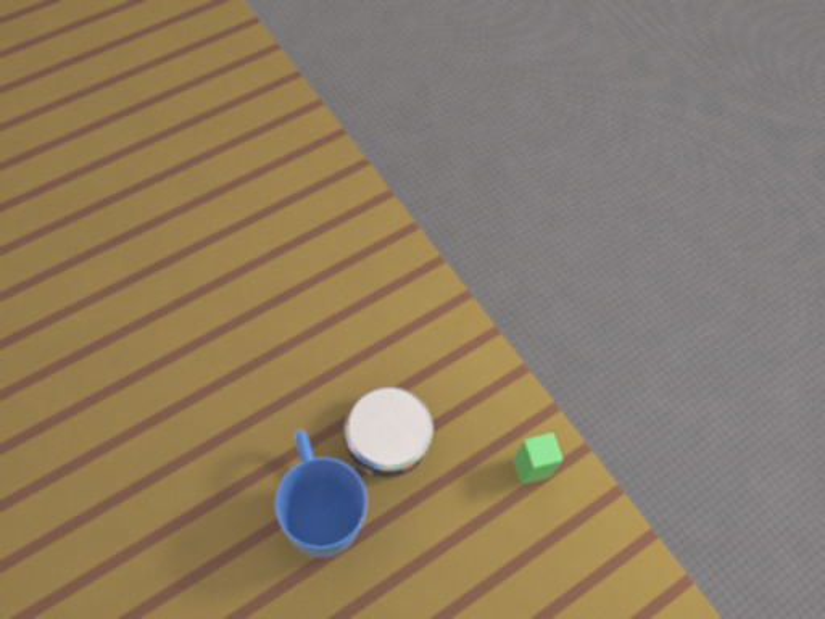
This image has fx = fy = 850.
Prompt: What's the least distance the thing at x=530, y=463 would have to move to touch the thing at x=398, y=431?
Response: Around 8.5 centimeters.

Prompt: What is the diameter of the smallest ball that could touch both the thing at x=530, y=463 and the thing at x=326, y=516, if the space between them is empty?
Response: Around 15.7 centimeters.

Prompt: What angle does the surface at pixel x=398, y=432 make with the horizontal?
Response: Around 0 deg.

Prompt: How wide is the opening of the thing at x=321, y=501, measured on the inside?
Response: Around 7.7 centimeters.

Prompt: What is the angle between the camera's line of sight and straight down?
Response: Around 27 deg.

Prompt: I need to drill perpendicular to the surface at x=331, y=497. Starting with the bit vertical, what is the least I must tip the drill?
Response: Around 0 deg.

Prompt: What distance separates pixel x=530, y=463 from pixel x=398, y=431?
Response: Around 12.9 centimeters.

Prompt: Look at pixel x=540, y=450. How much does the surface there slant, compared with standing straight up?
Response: Around 90 deg.

